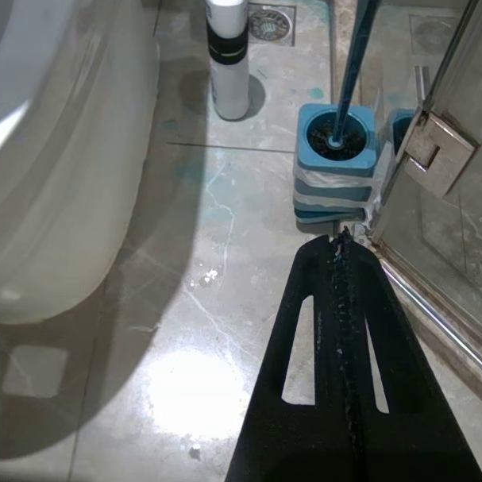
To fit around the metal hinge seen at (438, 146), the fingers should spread 6.5 centimetres.
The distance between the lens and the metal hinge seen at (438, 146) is 49.6 centimetres.
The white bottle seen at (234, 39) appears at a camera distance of 72.5 centimetres.
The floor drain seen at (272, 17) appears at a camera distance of 96.9 centimetres.
